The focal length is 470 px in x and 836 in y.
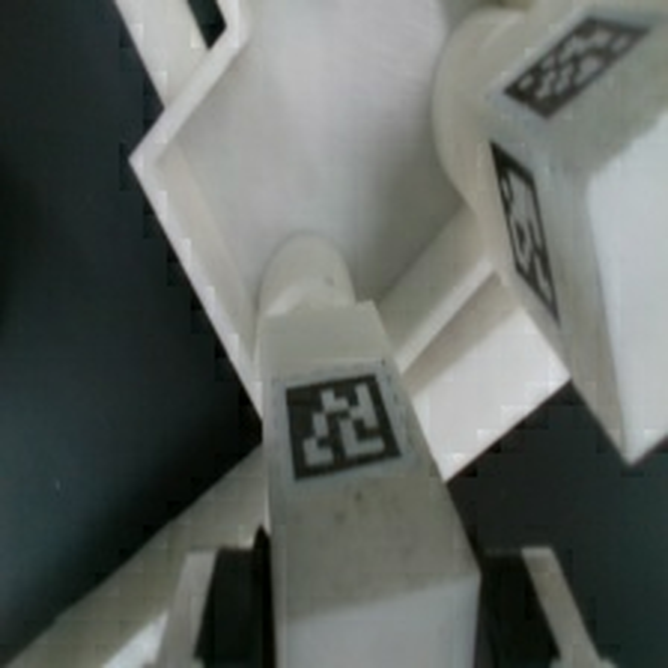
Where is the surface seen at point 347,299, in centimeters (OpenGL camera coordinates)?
(0.3, 0.5, -14.3)

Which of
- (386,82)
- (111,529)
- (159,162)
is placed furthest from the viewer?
(111,529)

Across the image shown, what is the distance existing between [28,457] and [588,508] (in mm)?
210

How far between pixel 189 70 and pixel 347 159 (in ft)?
0.162

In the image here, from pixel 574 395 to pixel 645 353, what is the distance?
114 millimetres

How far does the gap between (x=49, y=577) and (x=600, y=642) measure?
225mm

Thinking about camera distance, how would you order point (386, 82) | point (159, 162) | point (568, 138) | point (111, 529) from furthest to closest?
point (111, 529)
point (386, 82)
point (159, 162)
point (568, 138)

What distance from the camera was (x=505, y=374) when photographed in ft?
0.464

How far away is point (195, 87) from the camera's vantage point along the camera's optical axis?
0.116m

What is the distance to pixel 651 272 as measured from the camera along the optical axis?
70 mm

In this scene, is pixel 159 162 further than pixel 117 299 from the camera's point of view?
No

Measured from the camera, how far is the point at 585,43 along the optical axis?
0.093 metres

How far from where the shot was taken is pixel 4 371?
0.153 metres

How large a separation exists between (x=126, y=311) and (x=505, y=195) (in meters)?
0.117

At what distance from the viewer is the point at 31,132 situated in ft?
0.455

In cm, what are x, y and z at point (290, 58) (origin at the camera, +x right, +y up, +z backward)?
(-1.4, 4.5, -14.1)

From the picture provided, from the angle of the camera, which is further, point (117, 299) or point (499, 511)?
point (499, 511)

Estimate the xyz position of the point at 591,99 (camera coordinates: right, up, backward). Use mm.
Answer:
(43, 22, -80)

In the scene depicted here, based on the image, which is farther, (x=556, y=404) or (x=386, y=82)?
(x=556, y=404)

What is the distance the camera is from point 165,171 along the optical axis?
126mm

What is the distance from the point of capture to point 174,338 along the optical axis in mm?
157

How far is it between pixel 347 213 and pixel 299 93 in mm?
26

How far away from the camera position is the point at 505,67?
0.358 feet
